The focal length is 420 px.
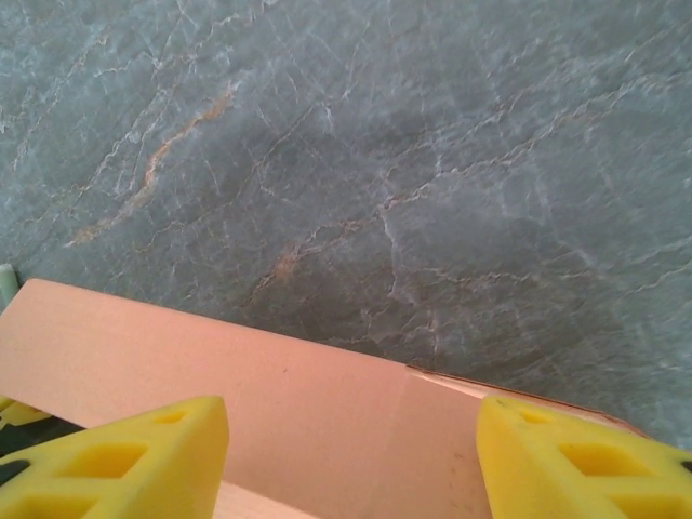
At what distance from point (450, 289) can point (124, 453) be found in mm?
151

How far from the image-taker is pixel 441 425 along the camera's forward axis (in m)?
0.096

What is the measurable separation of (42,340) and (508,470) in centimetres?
14.3

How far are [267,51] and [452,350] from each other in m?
0.183

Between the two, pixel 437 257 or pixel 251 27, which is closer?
pixel 437 257

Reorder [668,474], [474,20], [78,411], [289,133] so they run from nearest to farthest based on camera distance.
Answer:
[668,474] < [78,411] < [474,20] < [289,133]

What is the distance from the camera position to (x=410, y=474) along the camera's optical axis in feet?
0.301

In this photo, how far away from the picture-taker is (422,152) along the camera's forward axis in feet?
0.646

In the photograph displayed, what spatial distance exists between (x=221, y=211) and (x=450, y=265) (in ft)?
0.442

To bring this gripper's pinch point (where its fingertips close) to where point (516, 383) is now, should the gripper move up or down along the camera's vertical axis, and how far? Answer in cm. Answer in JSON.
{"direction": "down", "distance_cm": 2.1}

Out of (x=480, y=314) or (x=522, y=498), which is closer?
(x=522, y=498)

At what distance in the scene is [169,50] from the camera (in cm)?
25.5

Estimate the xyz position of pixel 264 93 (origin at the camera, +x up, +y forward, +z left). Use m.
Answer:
(0.089, 0.229, 0.047)

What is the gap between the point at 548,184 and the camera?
176 mm

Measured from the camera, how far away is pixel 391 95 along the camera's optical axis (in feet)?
0.660

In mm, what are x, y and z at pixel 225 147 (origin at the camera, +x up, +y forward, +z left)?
(62, 242, 72)

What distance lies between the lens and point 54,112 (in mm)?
300

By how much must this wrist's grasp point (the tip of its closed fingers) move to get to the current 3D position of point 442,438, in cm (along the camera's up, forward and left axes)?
(-0.6, 0.1, -2.0)

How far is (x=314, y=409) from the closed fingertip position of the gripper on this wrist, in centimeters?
1.4

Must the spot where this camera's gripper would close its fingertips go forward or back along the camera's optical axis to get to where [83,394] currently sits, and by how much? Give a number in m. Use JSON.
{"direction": "forward", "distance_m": 0.029}

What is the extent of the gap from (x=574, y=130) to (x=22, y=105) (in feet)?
1.222

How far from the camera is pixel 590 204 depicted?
0.560ft

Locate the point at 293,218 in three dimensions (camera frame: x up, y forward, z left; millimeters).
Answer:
(20, 226, 30)

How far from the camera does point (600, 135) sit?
16.8 cm

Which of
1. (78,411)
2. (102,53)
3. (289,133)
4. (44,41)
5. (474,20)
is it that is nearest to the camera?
(78,411)

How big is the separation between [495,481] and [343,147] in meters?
0.166
